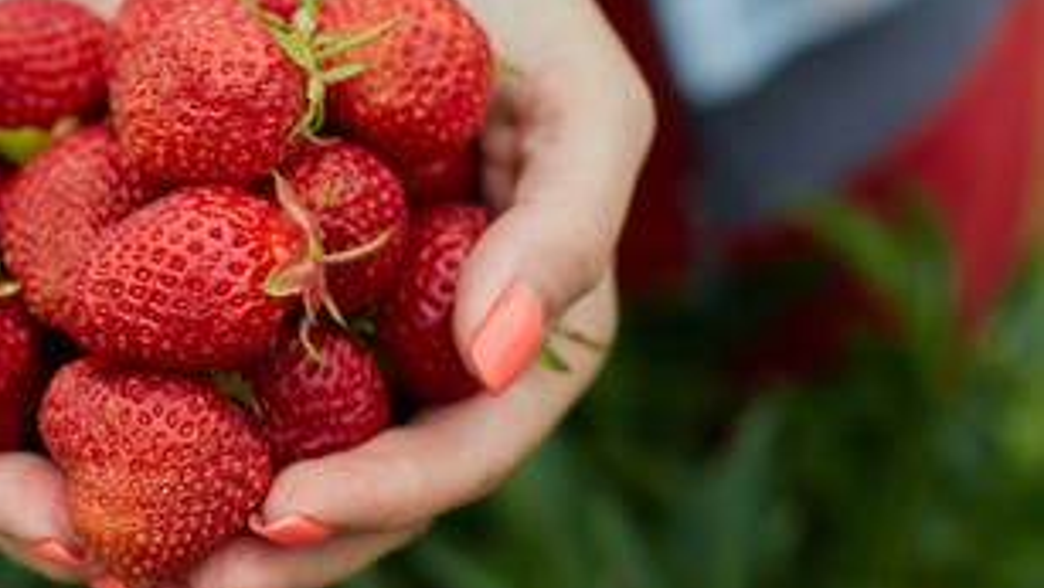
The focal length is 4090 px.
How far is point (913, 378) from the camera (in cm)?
101.9
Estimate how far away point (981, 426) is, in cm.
99.0
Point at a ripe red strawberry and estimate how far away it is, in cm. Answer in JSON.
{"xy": [188, 283], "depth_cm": 75.2}
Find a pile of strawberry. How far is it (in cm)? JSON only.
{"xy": [198, 232], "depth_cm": 75.6}
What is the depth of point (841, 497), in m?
1.012
